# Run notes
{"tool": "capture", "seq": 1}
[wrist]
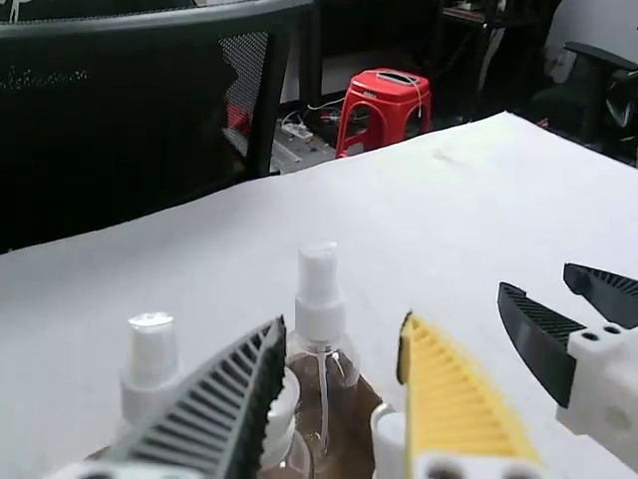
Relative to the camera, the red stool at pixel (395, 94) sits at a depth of 144 cm.
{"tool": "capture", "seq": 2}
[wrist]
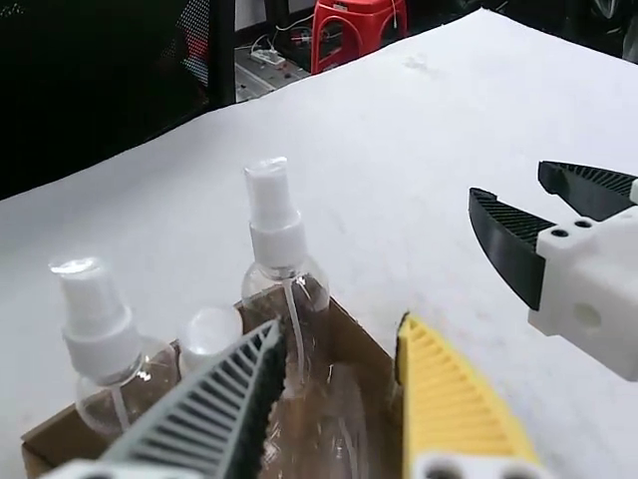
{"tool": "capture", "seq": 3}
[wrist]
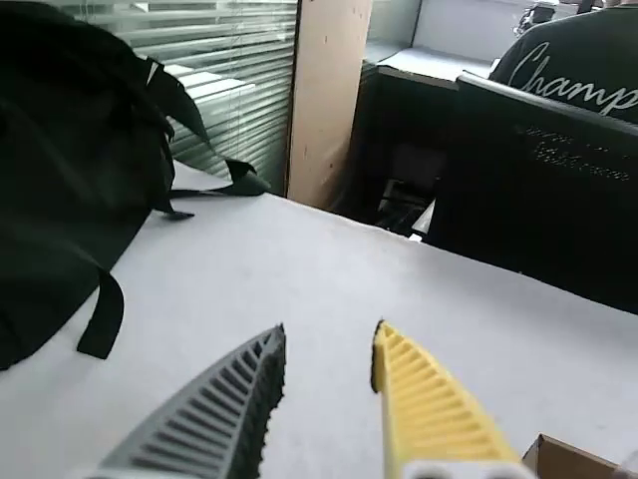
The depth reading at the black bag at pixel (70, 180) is 41 cm.
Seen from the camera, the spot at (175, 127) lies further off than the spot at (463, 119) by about 16 cm.
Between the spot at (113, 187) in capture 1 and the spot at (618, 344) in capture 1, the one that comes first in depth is the spot at (618, 344) in capture 1.
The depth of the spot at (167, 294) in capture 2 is 32 cm.
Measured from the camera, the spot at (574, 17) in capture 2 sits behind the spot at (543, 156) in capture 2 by 104 cm.
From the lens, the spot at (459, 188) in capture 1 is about 52 cm away.
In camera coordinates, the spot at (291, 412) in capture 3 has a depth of 32 cm.
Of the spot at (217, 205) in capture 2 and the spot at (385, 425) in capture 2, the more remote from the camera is the spot at (217, 205) in capture 2.
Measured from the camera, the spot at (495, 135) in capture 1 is 63 cm away.
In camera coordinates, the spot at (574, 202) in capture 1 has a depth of 50 cm.
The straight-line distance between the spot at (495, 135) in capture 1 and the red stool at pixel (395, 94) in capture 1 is 88 cm.
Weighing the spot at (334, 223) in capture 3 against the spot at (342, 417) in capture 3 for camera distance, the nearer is the spot at (342, 417) in capture 3.
